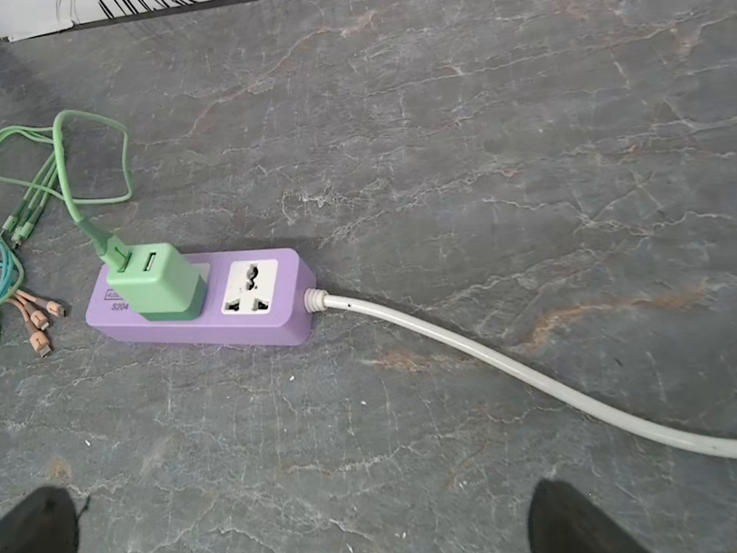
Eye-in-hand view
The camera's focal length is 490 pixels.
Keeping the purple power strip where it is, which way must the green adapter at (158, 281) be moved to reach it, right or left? right
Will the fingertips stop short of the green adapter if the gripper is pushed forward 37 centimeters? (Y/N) N
